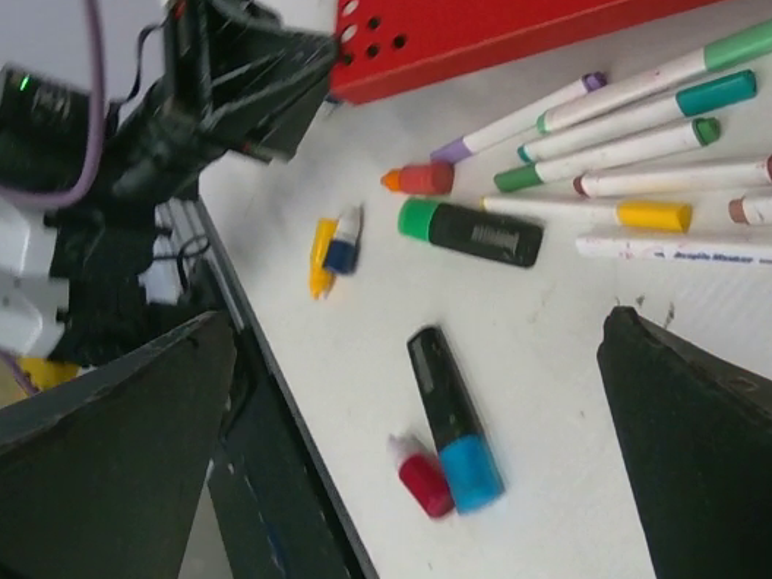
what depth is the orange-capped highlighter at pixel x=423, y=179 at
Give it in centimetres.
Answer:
39.1
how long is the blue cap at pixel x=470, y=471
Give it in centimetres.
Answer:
3.6
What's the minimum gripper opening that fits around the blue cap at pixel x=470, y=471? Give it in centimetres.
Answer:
2.5
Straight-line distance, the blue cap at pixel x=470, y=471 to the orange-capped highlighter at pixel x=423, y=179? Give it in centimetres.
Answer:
17.3
